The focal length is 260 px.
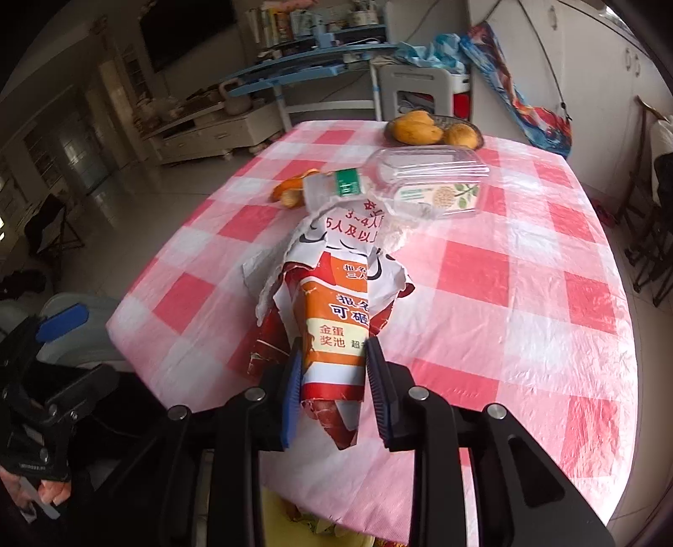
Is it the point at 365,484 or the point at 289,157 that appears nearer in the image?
the point at 365,484

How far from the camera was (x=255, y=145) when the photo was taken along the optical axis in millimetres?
1335

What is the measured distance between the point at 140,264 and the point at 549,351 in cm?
144.3

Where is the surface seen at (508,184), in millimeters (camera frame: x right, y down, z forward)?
(199, -113, 235)

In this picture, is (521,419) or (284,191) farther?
(284,191)

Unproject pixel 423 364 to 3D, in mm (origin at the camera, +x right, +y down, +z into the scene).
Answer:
(51, 48, 140)

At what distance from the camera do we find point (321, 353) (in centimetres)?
10.0

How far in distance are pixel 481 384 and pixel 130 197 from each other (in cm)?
270.6

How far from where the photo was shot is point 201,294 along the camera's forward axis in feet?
0.669

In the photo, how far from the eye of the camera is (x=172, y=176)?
169.3cm

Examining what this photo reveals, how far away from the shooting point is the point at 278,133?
56.38 inches

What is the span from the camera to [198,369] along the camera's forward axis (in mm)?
159

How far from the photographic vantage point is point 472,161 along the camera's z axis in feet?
0.579

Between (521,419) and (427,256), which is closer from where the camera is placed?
(521,419)

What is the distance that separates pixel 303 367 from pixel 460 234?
17.3cm

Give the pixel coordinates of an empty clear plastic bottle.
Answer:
(420, 184)

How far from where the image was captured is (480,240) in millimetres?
192

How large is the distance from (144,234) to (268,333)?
5.166 feet

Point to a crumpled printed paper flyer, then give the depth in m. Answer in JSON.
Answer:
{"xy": [337, 303], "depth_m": 0.113}
